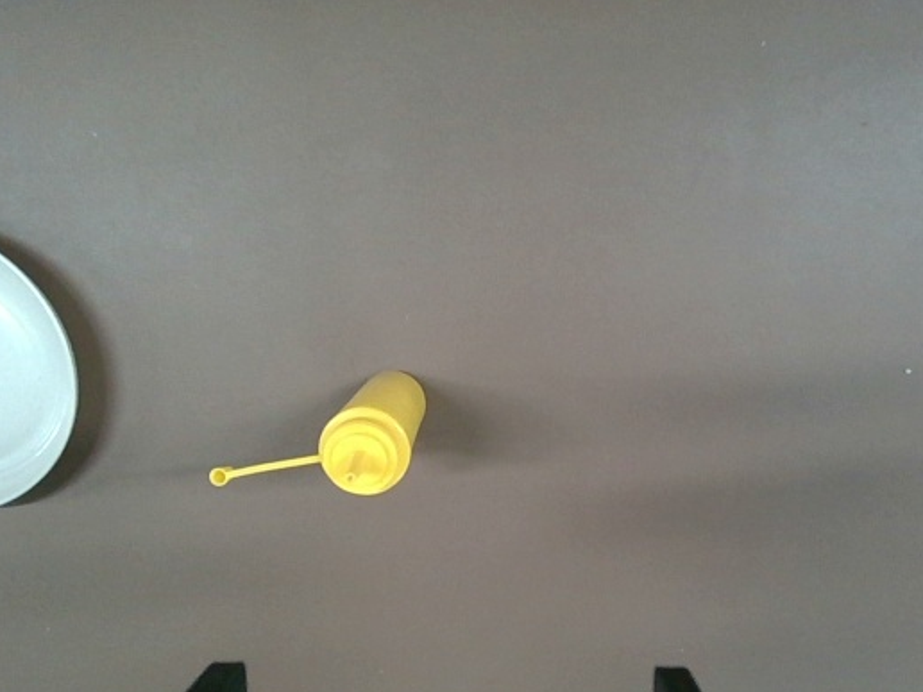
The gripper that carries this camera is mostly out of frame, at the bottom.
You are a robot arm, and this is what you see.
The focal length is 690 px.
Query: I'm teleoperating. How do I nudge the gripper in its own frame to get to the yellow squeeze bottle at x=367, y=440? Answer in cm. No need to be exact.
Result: 6 cm to the left; 3 cm up; 19 cm forward
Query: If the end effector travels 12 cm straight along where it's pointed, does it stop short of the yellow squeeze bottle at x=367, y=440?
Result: yes
